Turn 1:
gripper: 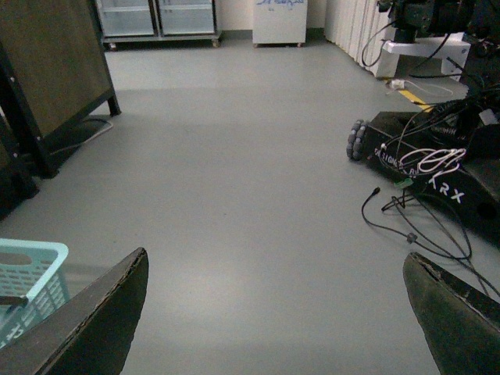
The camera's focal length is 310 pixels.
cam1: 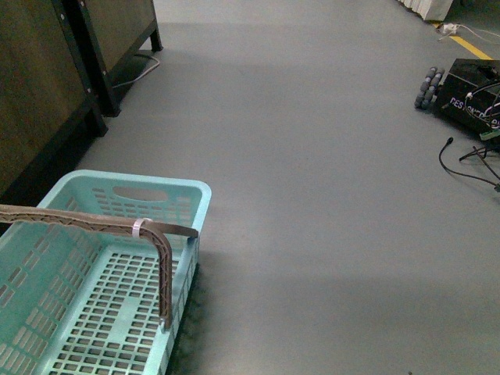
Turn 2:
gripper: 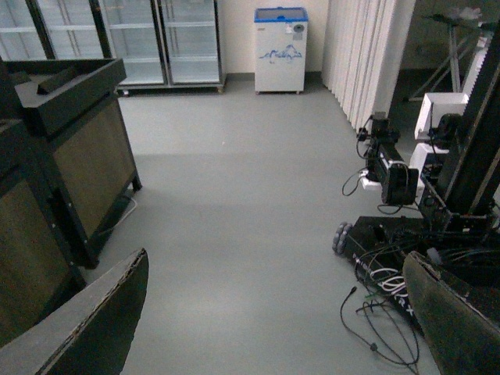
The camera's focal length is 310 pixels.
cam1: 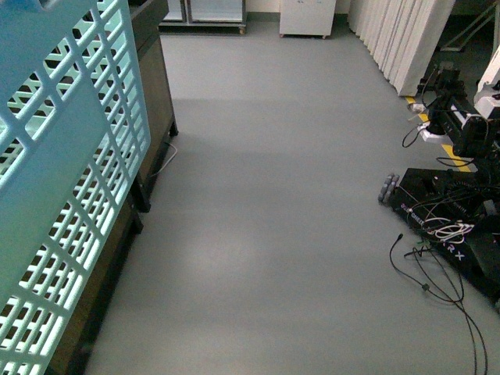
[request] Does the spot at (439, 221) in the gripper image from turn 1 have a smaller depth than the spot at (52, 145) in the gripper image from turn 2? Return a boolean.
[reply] True
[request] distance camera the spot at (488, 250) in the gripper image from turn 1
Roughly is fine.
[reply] 0.76 meters.
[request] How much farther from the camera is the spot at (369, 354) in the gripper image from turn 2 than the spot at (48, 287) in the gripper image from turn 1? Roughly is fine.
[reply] 0.37 meters.
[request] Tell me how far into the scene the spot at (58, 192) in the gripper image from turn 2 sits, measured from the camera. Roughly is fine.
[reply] 1.10 meters.
